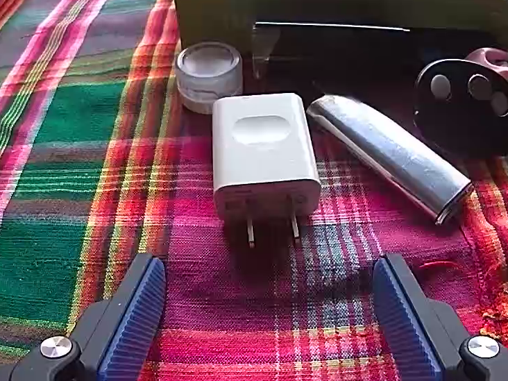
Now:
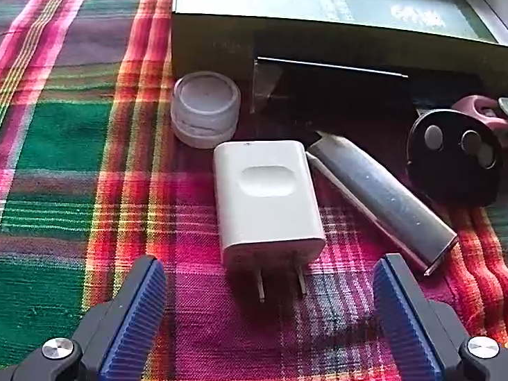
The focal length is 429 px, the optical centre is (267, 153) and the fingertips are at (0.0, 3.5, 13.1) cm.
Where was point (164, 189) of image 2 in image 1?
[168, 151]
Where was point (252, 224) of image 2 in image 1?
[244, 169]
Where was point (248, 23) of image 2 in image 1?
out of view
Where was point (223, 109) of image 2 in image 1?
[223, 72]
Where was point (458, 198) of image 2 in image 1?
[474, 148]
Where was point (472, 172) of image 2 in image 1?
[487, 123]
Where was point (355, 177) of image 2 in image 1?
[361, 131]
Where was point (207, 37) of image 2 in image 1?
[211, 14]
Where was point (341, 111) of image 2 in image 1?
[348, 72]
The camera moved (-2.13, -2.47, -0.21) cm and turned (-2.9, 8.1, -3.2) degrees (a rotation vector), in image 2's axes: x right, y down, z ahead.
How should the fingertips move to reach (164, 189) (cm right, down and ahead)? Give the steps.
Match in image 1: (168, 151)
Lens distortion: small
Corrected for the turn = (168, 151) rotated by (2.9, -8.1, 3.2) degrees = (102, 121)
Parallax in y = 121 − 189 = -68 px
Pixels from centre = 121 − 153 = -32 px
Depth = (focal length × move down − pixels from centre × move ahead) / parallax = (429 × (-2.47) − (-32) × (-0.21)) / (-68) = (-1059.63 − 6.72) / (-68) = -1066.35 / (-68) = 15.7 cm
Right of the camera ≈ -3.9 cm
Down from the camera ≈ 1.4 cm
From the fingertips = (right, down, depth) − fingertips = (-3.9, 1.4, 15.7) − (0.0, 3.5, 13.1) = (-3.9, -2.1, 2.6) cm
Would closing now pinch that exact spot? no
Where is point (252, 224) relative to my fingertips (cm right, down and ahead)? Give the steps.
Match in image 1: (244, 169)
Lens distortion: small
Corrected for the turn = (244, 169) rotated by (2.9, -8.1, 3.2) degrees = (182, 144)
Parallax in y = 144 − 224 = -80 px
Pixels from centre = 144 − 153 = -9 px
Depth = (focal length × move down − pixels from centre × move ahead) / parallax = (429 × (-2.47) − (-9) × (-0.21)) / (-80) = (-1059.63 − 1.89) / (-80) = -1061.52 / (-80) = 13.3 cm
Right of the camera = (x − centre x) × depth / focal length = (252 − 267) × 13.3 / 429 = -0.5 cm
Down from the camera = (y − centre y) × depth / focal length = (224 − 153) × 13.3 / 429 = 2.2 cm
From the fingertips = (right, down, depth) − fingertips = (-0.5, 2.2, 13.3) − (0.0, 3.5, 13.1) = (-0.5, -1.3, 0.2) cm
Would closing now pinch that exact spot? maybe
